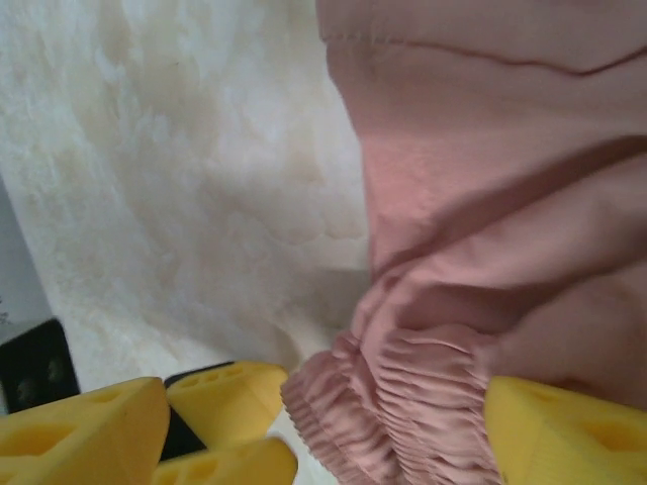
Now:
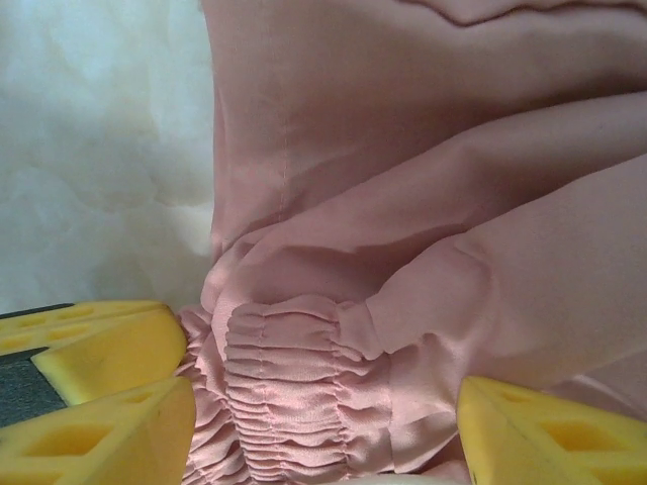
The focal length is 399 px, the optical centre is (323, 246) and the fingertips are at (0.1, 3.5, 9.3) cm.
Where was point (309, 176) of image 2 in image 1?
[448, 211]
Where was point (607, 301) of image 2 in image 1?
out of view
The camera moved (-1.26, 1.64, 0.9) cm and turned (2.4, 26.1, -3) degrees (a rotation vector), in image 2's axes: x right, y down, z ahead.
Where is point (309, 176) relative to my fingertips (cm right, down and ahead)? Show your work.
Same point in image 1: (448, 211)
Lens distortion: small
Corrected for the turn = (448, 211) rotated by (-2.4, -26.1, 3) degrees = (263, 231)
Parallax in y = 231 - 176 = 55 px
Pixels from centre = 231 - 246 = -15 px
Depth = (focal length * move down - pixels from centre * move ahead) / parallax = (399 * 1.64 - (-15) * 0.9) / 55 = (654.36 - (-13.5)) / 55 = 667.86 / 55 = 12.1 cm
Right of the camera = (x - centre x) * depth / focal length = (309 - 323) * 12.1 / 399 = -0.4 cm
Down from the camera = (y - centre y) * depth / focal length = (176 - 246) * 12.1 / 399 = -2.1 cm
From the fingertips = (right, down, depth) - fingertips = (-0.4, -2.1, 12.1) - (0.1, 3.5, 9.3) = (-0.5, -5.6, 2.8) cm
Between the fingers? no
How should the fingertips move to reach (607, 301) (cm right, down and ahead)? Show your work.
Same point in image 1: out of view, so can't triangulate
Depth by eye ≈ 7.4 cm
Right of the camera = (x - centre x) * depth / focal length = (607 - 323) * 7.4 / 399 = 5.3 cm
Down from the camera = (y - centre y) * depth / focal length = (301 - 246) * 7.4 / 399 = 1.0 cm
From the fingertips = (right, down, depth) - fingertips = (5.3, 1.0, 7.4) - (0.1, 3.5, 9.3) = (5.2, -2.5, -1.9) cm
Between the fingers? no
